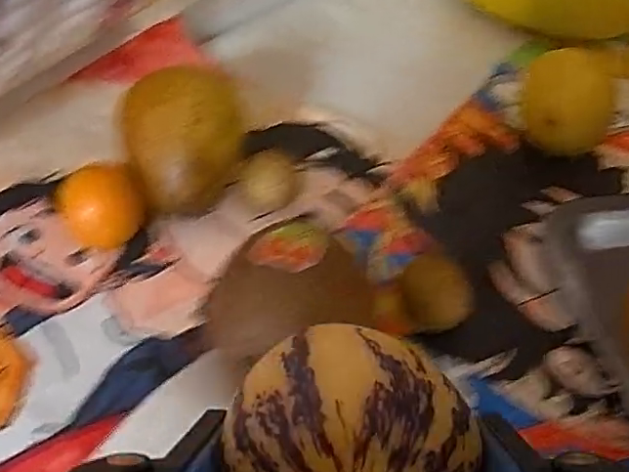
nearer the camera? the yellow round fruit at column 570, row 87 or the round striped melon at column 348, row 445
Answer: the round striped melon
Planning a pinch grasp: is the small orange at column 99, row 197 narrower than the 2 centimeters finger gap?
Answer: no
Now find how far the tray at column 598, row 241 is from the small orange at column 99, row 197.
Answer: about 21.9 centimeters
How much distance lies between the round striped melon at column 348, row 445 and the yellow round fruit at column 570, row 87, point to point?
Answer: about 27.5 centimeters
